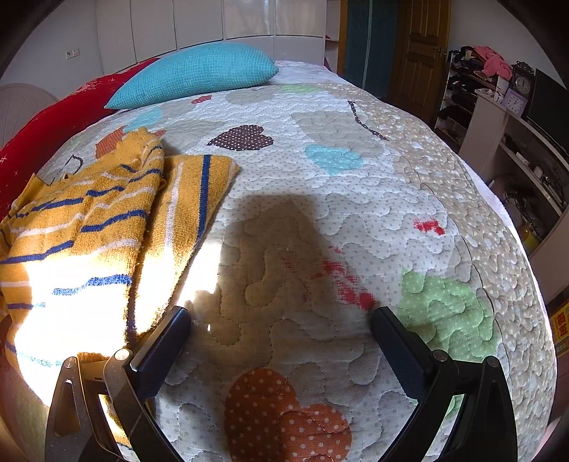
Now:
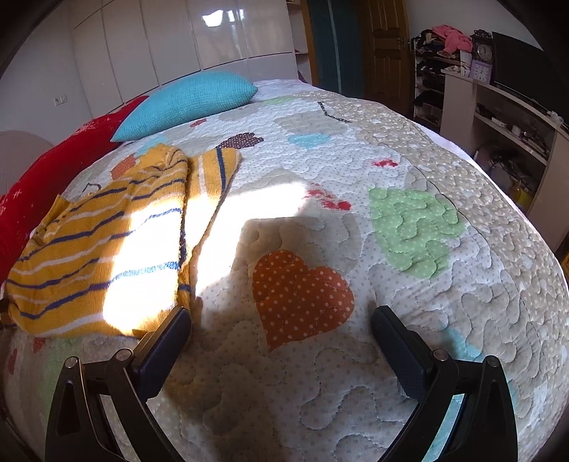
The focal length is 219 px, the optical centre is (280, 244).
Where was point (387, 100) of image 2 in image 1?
[412, 106]
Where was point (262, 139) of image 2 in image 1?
[271, 141]
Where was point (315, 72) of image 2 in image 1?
[342, 62]
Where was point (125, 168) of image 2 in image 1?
[110, 146]
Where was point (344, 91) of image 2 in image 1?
[367, 86]
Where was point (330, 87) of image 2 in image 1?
[354, 80]
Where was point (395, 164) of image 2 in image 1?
[441, 230]
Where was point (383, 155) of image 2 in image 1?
[429, 210]
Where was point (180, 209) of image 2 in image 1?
[129, 279]
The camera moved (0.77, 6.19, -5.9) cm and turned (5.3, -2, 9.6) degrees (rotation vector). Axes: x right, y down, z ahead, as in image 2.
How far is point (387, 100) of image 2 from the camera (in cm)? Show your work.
Same point in image 1: (412, 106)
Lens distortion: too large to triangulate
Depth by eye ≈ 200.6 cm
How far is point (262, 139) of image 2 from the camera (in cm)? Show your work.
Same point in image 1: (271, 141)
Lens distortion: too large to triangulate
Depth by eye ≈ 28.6 cm
